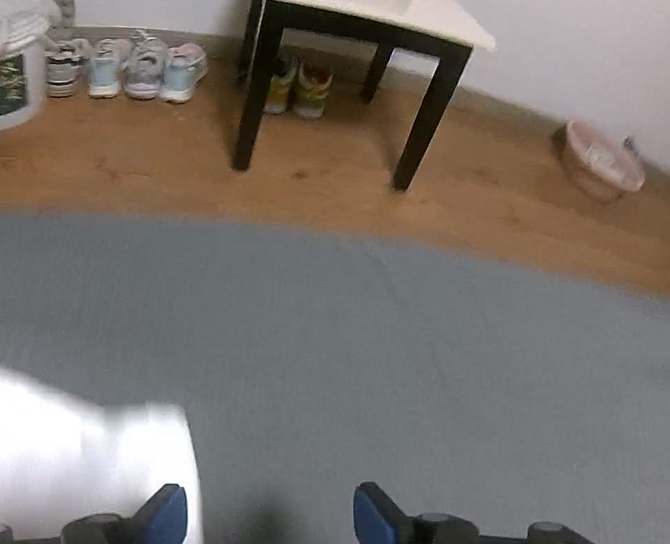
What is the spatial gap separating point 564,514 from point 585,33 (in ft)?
5.11

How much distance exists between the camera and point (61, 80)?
1.07 m

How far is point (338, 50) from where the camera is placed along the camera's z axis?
1.37 metres

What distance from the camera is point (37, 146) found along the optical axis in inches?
38.40

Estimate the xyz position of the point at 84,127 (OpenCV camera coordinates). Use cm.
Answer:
(-54.1, -34.7, 104.7)

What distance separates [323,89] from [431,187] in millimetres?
346

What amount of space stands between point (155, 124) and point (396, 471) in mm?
1057

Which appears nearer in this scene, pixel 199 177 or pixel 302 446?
pixel 302 446

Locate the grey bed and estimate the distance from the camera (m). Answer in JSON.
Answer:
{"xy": [402, 335], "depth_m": 0.298}

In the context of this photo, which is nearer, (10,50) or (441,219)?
(10,50)

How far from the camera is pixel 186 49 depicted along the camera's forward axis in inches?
47.78

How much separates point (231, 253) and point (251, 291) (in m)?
0.03

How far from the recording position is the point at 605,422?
1.014ft

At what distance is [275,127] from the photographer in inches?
47.29

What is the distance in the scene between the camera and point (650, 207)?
1.65m

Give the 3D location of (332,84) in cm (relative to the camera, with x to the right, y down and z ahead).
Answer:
(0.5, -53.0, 140.3)

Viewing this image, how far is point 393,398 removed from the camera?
0.27 m
